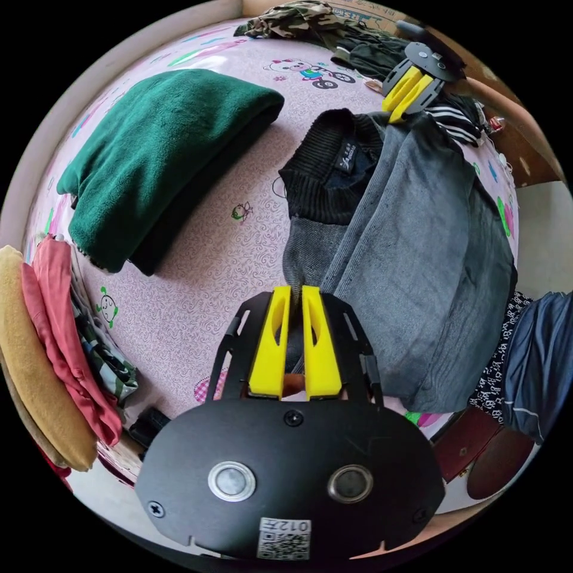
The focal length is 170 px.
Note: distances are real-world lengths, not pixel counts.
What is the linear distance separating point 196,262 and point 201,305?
0.177 feet

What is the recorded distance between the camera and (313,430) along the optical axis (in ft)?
0.143

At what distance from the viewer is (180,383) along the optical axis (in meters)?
0.205

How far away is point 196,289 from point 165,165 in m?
0.143

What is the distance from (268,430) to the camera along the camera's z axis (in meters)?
0.044

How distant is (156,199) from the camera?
0.112 meters

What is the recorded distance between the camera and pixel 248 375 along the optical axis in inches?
2.58

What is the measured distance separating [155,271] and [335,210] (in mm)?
246

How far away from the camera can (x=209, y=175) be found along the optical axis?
16.2 cm

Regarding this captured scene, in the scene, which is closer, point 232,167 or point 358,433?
point 358,433

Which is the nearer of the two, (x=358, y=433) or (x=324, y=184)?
(x=358, y=433)

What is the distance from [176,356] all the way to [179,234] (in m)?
0.169

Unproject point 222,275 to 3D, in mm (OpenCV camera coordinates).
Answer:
(-80, -20, 193)

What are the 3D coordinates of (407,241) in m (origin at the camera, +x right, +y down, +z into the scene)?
(0.154, -0.066, 0.180)

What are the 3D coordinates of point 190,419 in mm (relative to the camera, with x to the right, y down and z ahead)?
(-35, 45, 43)

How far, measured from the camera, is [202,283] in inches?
7.54

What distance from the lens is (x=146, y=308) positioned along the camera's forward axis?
188 mm

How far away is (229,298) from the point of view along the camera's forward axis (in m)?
0.196

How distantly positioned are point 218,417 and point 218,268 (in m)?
0.173

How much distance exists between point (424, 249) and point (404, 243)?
3.8cm
